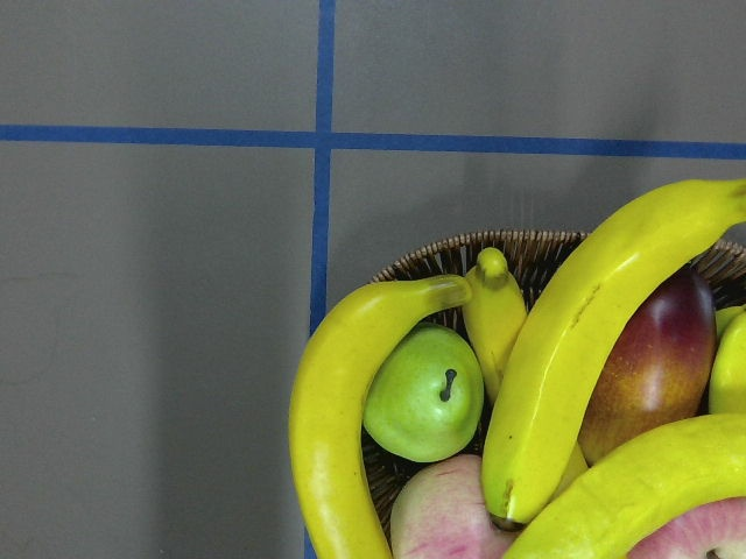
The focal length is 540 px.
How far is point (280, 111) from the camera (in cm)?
34.0
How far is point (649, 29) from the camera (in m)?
0.331
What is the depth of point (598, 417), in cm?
29.5
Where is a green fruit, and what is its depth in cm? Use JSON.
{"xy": [421, 390], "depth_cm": 27.0}
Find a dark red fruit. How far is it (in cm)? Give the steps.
Pixel: (653, 361)
Edges: (610, 355), (703, 395)
Apparent size = sqrt((703 - 610)**2 + (395 - 355)**2) = 101 px
Actual size ~ 5.1 cm
Depth = focal length * actual size / apparent size = 540 * 5.1 / 101 = 27.3 cm
